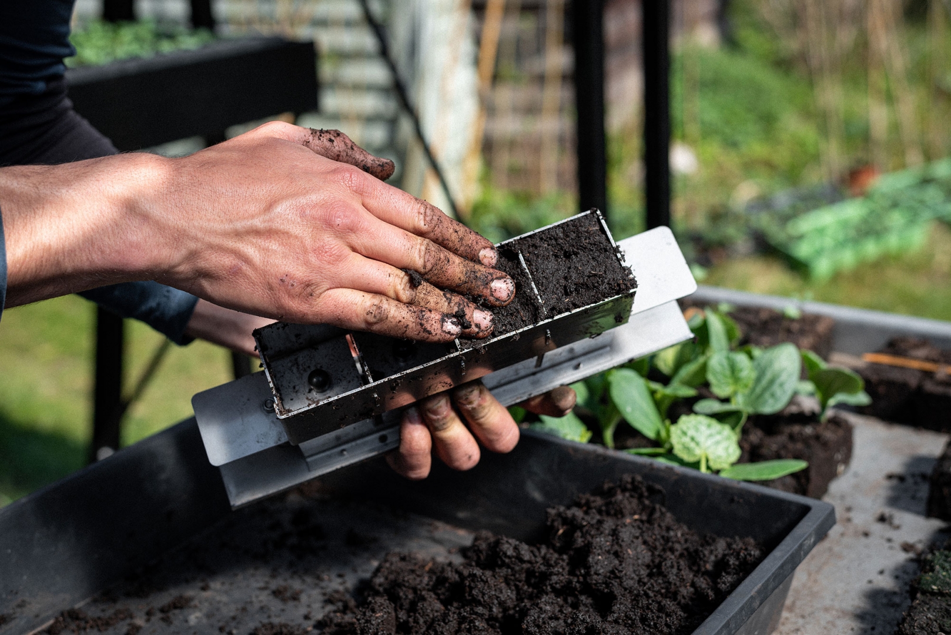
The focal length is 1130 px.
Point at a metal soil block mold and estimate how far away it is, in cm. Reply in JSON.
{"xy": [519, 380], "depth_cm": 64.8}
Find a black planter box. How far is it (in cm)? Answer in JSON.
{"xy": [195, 90], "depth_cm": 107.8}
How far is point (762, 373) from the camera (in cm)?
76.1
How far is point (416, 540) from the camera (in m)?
0.710
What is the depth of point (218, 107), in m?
1.103
